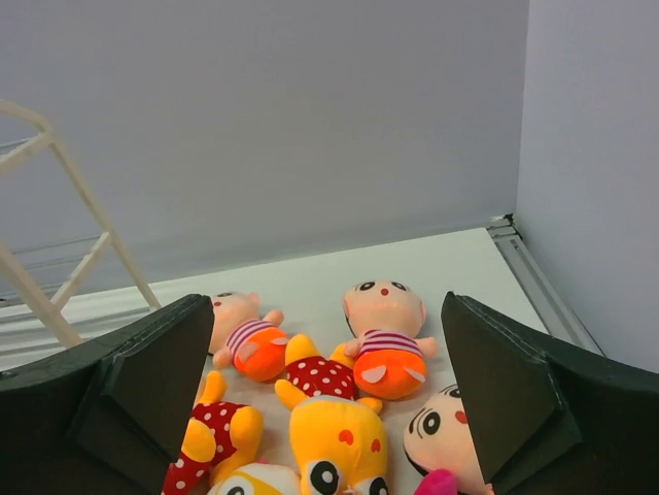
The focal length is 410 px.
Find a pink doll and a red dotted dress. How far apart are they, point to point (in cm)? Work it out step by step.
Pink doll: at (438, 442), depth ≈ 37.3 cm
Red dotted dress: at (316, 375), depth ≈ 48.0 cm
Gap across the image ≈ 11.9 cm
Depth gap = 48.0 - 37.3 = 10.7 cm
Distance = √(gap across the image² + depth gap²) = √(11.9² + 10.7²) = 16.0 cm
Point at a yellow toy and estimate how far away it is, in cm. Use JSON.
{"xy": [257, 479], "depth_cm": 38.0}
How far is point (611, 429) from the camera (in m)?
0.061
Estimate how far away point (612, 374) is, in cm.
7.1
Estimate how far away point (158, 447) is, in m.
0.108
